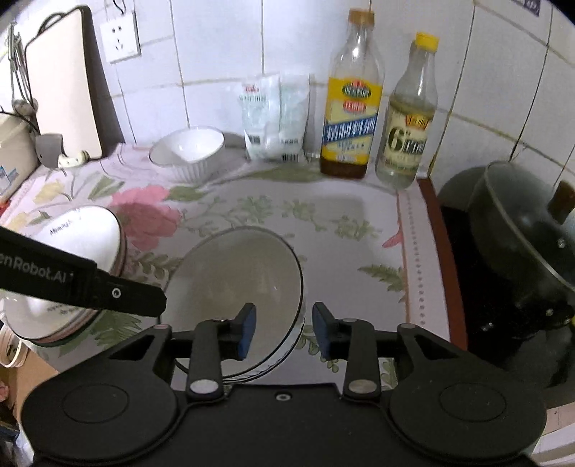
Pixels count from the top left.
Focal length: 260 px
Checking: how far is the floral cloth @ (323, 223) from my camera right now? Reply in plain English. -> Roughly 34.4 centimeters from the viewpoint.
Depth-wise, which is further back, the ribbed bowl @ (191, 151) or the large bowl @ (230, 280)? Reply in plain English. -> My answer is the ribbed bowl.
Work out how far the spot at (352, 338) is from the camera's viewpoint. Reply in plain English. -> I'd estimate 8.3 centimeters.
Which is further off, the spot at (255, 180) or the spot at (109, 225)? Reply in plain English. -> the spot at (255, 180)
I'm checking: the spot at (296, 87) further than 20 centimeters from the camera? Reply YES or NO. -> YES
